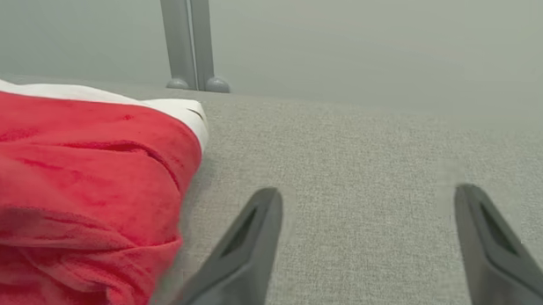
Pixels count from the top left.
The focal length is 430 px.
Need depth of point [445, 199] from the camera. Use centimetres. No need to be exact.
It's about 30 cm away.

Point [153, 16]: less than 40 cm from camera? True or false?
False

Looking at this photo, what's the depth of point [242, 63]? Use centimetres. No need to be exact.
Looks like 78 cm.

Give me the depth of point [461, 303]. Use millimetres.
226 mm.

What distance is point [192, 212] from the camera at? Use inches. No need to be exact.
Close to 11 in.

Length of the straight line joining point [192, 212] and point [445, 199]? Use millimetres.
Close to 177 mm.

